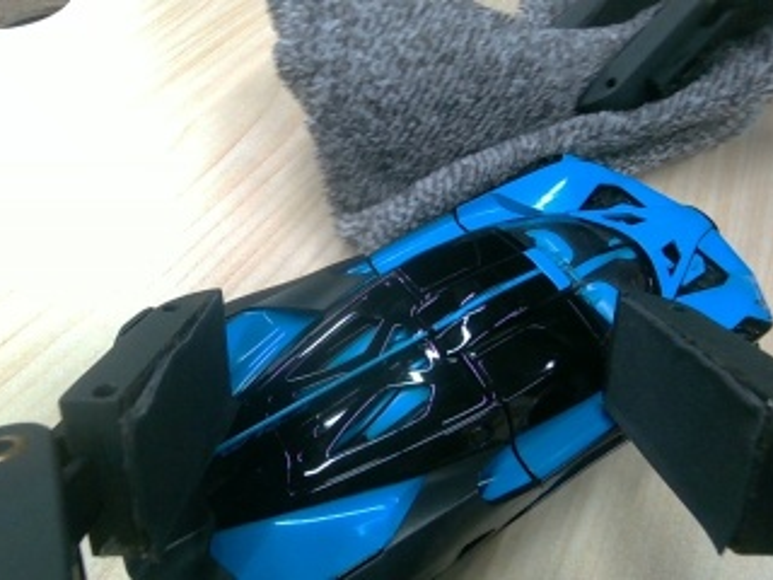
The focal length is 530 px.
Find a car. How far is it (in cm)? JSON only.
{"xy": [419, 356], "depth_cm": 9.5}
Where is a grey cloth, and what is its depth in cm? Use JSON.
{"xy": [436, 83], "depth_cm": 13.3}
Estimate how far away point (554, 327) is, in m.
0.099
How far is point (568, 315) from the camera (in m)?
0.100
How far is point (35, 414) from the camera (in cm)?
12.6
